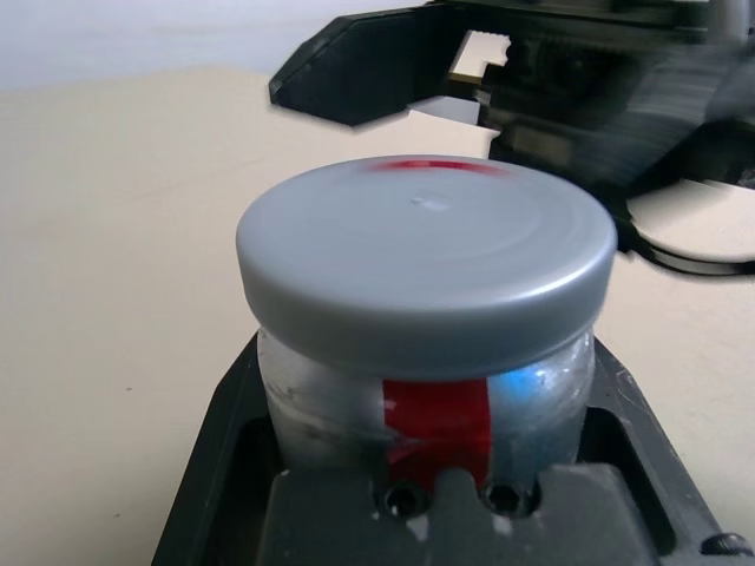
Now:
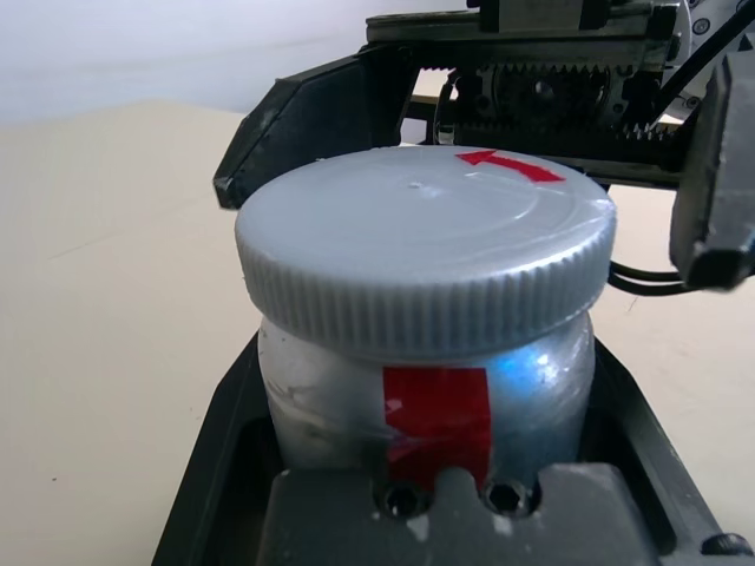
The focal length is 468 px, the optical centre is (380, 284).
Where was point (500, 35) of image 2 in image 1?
moved
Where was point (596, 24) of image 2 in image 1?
moved
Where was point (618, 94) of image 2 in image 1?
moved
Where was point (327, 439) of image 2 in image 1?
on the gripper
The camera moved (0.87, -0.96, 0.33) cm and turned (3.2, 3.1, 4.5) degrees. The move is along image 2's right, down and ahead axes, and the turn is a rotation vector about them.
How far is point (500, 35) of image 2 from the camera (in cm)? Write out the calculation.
In image 1: it moved, so can't triangulate
Depth ~ 12.6 cm
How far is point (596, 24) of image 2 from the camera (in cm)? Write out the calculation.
In image 1: it moved, so can't triangulate
Depth ~ 11.6 cm
